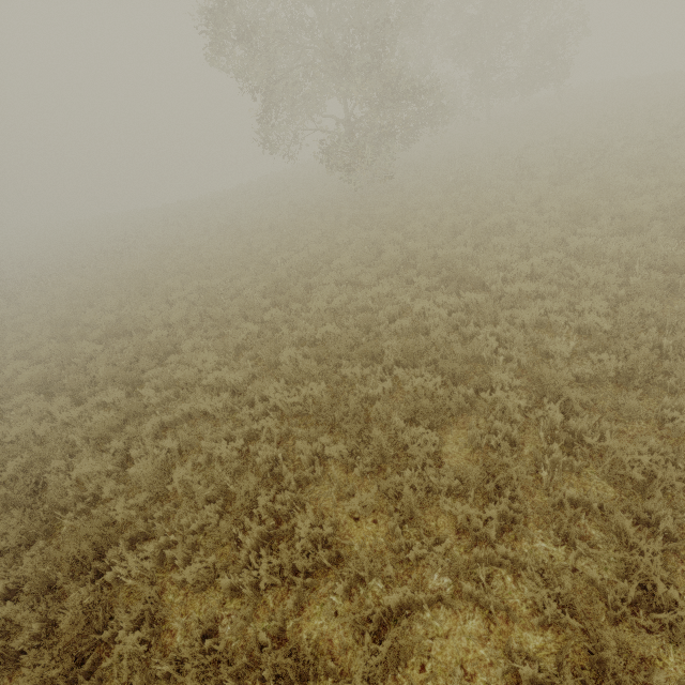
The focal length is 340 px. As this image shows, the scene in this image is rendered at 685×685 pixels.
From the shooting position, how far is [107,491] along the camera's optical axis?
18.9ft

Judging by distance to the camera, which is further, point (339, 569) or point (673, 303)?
point (673, 303)

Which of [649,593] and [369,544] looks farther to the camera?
[369,544]

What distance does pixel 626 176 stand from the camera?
11.5 metres

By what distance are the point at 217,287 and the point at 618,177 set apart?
47.1 feet

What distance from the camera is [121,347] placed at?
34.6 feet

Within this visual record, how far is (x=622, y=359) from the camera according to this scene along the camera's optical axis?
5035mm

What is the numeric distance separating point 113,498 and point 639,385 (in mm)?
8760

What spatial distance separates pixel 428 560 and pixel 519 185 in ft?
47.7

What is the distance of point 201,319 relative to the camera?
11.3 metres

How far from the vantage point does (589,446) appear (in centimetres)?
471

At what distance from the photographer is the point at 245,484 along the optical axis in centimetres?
488

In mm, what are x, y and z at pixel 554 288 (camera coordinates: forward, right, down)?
(7406, 4594, -1169)

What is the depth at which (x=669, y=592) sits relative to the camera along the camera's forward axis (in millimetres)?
2932

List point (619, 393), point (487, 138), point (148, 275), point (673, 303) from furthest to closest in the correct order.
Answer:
point (487, 138)
point (148, 275)
point (673, 303)
point (619, 393)

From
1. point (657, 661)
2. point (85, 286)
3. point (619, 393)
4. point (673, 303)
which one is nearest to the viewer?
point (657, 661)

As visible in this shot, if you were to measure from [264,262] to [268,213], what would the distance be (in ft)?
24.8

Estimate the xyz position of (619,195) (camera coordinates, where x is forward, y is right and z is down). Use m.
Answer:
(10.45, 8.44, -4.49)

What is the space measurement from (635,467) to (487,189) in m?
13.2

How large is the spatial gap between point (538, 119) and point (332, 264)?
21794 mm

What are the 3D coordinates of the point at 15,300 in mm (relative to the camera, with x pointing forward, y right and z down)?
(17891, -17080, -2208)

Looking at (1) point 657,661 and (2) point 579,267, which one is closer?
(1) point 657,661

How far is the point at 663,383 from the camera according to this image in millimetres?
5117
